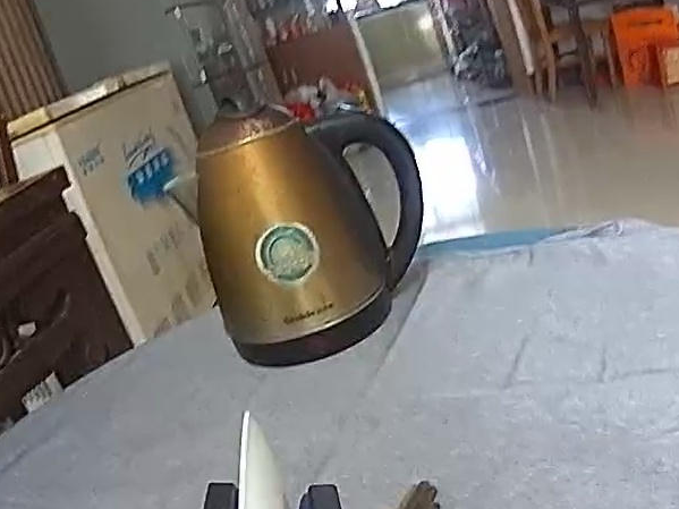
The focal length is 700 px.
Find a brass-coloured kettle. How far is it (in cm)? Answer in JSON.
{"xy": [304, 271], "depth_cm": 57.8}
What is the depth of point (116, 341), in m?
1.042
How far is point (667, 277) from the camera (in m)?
0.512
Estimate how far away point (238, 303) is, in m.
0.611
